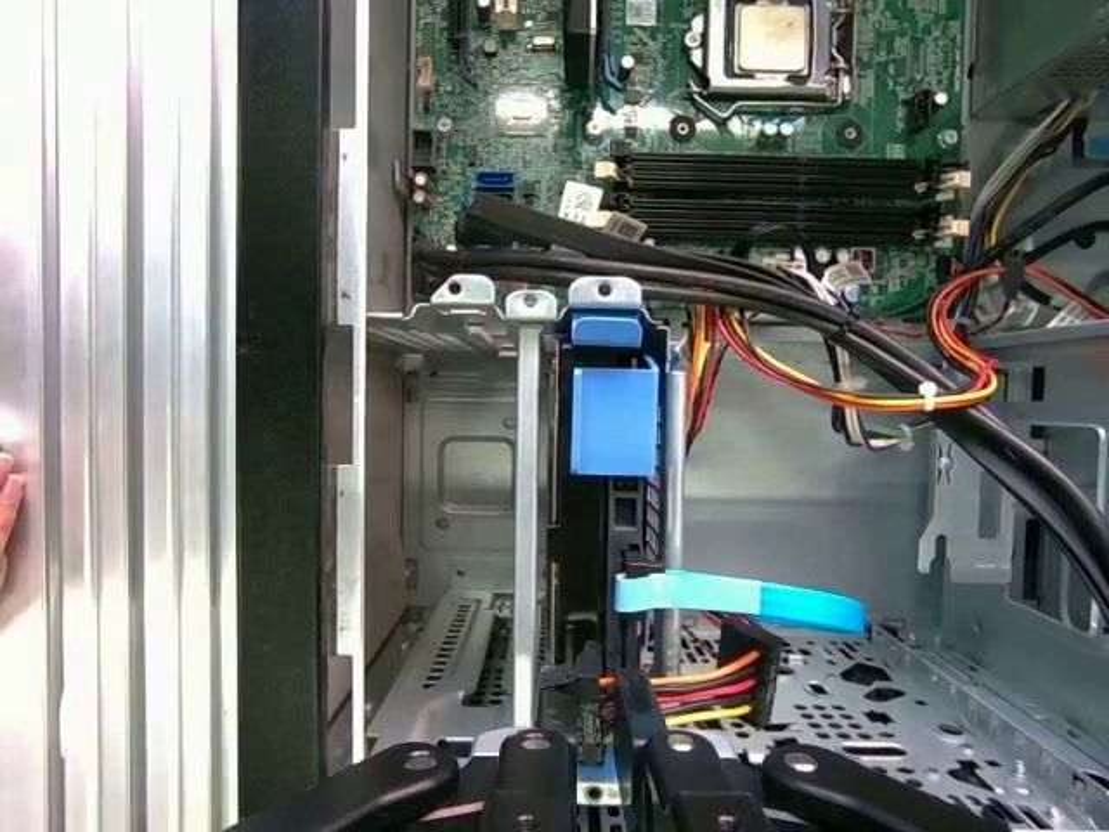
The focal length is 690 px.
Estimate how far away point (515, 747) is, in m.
0.107
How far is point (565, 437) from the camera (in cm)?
17.2
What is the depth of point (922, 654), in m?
0.310
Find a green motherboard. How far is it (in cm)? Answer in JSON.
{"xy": [510, 68], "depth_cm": 30.2}
